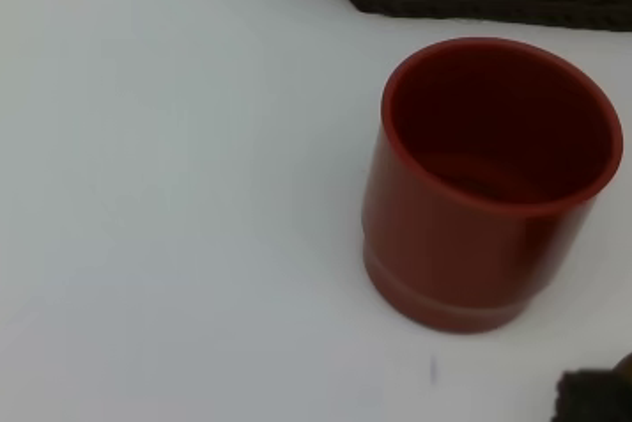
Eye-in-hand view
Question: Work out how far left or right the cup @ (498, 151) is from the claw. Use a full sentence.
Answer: The sideways correction needed to align the end effector with the cup @ (498, 151) is 5.1 inches right.

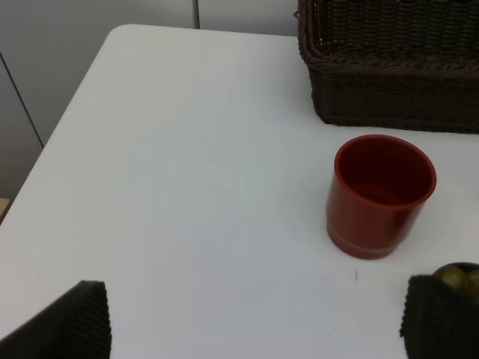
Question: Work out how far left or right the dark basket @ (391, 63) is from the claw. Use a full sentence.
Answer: The sideways correction needed to align the end effector with the dark basket @ (391, 63) is 5.5 inches right.

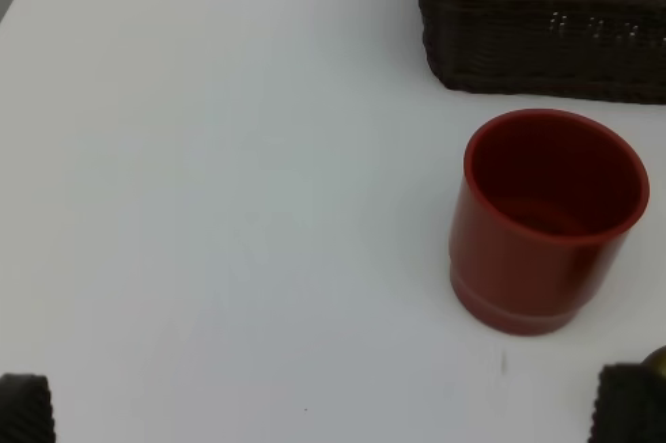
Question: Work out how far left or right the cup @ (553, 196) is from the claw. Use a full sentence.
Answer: The sideways correction needed to align the end effector with the cup @ (553, 196) is 5.1 inches right.

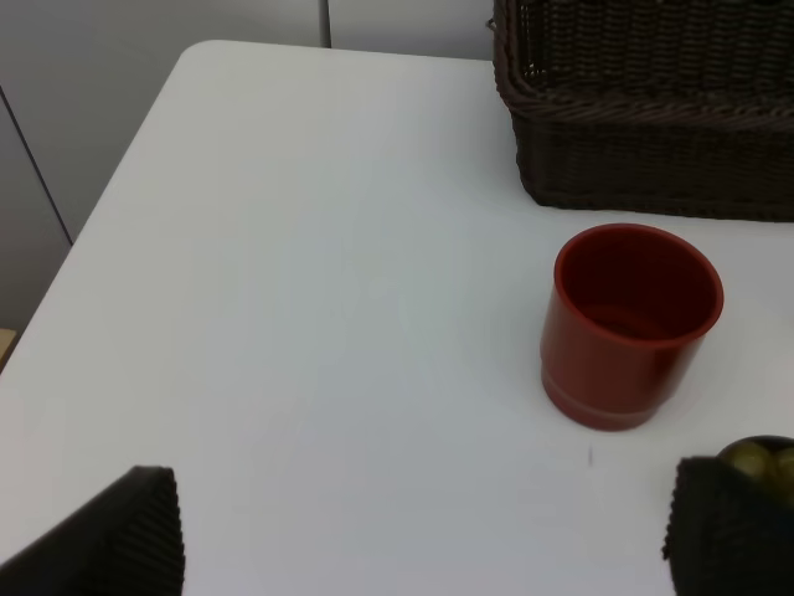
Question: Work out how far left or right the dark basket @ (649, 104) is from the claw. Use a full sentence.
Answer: The sideways correction needed to align the end effector with the dark basket @ (649, 104) is 5.5 inches right.

